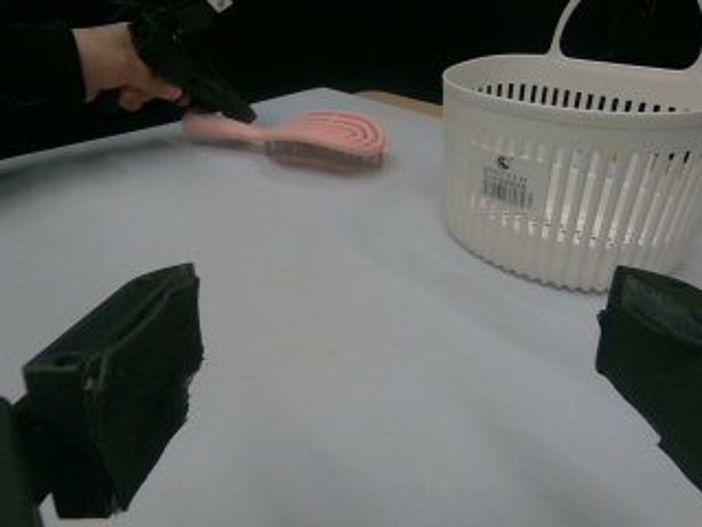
The point at column 255, row 284 appears at a camera distance of 29.1 centimetres.
The point at column 187, row 110 appears at a camera distance of 50.0 centimetres.
The point at column 659, row 51 appears at a camera distance of 171.0 centimetres.
